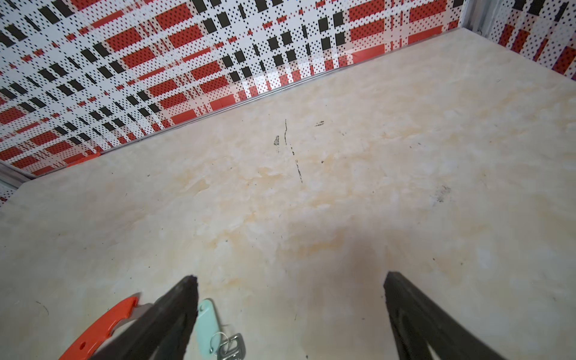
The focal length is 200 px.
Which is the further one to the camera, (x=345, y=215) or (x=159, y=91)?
(x=159, y=91)

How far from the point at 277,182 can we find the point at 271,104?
196mm

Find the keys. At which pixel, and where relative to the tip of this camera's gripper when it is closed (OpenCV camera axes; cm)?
(207, 321), offset (-8.2, 8.4, 10.5)

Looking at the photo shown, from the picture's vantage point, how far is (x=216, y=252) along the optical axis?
0.244 metres

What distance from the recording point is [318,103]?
36.7 cm

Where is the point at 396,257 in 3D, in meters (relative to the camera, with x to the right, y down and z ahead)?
(0.097, 0.070, 0.186)

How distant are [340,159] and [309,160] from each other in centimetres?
4.3

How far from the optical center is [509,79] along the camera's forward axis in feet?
0.887

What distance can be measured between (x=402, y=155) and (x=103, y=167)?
2.015ft

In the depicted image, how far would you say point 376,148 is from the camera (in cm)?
26.7

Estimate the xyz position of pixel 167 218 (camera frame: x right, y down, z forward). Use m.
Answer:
(-0.186, 0.060, 0.304)

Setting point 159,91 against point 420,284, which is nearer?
point 420,284

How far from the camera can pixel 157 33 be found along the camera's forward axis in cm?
40.1

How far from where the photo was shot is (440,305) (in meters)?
0.157

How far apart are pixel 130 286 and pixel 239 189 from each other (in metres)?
0.173

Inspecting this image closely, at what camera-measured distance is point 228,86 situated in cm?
49.3

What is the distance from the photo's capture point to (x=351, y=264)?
0.193m
